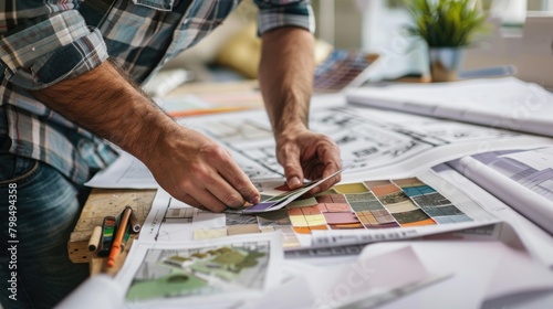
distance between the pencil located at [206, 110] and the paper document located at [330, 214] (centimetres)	64
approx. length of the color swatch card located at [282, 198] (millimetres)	136
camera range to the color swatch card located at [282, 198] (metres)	0.90
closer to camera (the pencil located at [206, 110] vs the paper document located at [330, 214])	paper document
